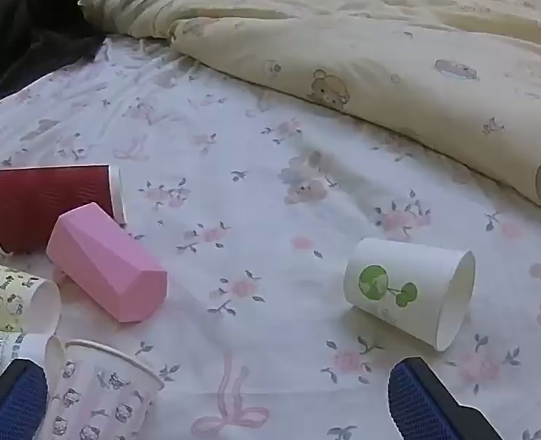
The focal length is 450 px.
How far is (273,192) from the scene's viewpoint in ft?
1.447

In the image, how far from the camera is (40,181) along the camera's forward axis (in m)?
0.369

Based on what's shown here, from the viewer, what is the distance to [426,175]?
41.9cm

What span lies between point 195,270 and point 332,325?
0.409 ft

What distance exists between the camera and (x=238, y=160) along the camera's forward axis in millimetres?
488

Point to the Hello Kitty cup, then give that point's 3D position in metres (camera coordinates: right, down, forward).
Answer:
(99, 407), at (-0.093, 0.104, 0.220)

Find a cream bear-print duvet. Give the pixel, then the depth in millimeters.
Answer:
(489, 48), 507 millimeters

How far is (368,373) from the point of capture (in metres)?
0.286

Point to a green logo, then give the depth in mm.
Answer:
(409, 292), 275 mm

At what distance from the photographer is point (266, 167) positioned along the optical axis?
475 mm

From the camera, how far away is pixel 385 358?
29.5 cm

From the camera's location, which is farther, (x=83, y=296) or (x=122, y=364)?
(x=83, y=296)

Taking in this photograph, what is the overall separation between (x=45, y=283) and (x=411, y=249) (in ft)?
0.879

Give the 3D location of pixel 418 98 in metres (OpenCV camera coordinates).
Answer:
(0.153, -0.124, 0.429)

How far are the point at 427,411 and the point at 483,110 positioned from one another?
0.372 metres

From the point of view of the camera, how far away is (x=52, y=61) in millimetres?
788

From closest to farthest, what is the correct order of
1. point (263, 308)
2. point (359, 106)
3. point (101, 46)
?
point (263, 308), point (359, 106), point (101, 46)

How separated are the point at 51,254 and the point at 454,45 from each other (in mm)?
516

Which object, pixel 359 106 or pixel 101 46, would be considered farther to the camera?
pixel 101 46

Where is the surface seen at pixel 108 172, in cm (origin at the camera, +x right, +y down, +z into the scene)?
(-15.1, -4.6, 39.6)
